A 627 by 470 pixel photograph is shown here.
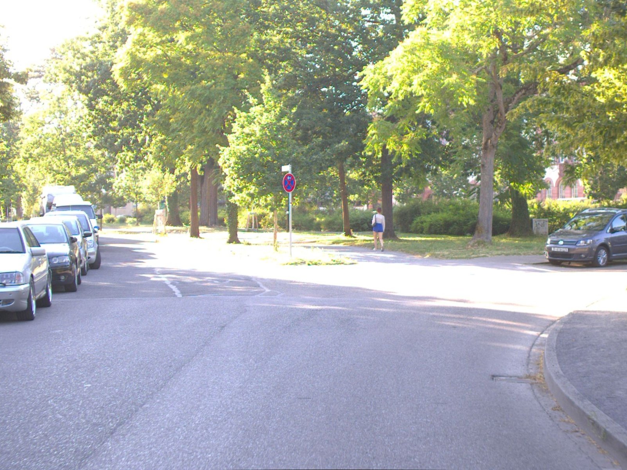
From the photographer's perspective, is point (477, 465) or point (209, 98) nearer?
point (477, 465)

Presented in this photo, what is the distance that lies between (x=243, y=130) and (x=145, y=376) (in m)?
47.9

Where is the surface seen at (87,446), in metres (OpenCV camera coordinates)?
(-1.46, 1.36, 8.69)

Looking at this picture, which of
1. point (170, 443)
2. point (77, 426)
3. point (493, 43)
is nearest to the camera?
point (170, 443)

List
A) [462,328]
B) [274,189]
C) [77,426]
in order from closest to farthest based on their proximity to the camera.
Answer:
[77,426] → [462,328] → [274,189]

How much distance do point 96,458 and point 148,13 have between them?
176 feet

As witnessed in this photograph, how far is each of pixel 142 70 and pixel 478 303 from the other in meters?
41.8

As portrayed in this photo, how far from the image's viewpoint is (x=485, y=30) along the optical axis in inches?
1617

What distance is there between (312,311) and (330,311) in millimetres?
296

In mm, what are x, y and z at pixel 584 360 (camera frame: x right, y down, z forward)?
(2790, 1281, 13771)

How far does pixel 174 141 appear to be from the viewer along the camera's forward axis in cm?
6591

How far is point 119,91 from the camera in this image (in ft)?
230

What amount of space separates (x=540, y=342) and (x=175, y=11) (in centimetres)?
4457

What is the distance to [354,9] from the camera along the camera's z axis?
57.4 metres

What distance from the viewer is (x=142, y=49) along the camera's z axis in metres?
61.4

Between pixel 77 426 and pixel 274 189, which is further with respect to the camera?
pixel 274 189

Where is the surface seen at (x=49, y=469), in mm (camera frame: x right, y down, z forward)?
(-1546, 1369, 7904)

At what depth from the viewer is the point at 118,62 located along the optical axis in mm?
71723

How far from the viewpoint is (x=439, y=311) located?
21233 mm

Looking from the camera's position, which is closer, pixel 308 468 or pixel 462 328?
pixel 308 468

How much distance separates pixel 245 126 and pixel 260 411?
49.9m

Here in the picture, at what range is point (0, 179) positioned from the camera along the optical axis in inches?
1947

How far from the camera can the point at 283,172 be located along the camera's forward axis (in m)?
48.4
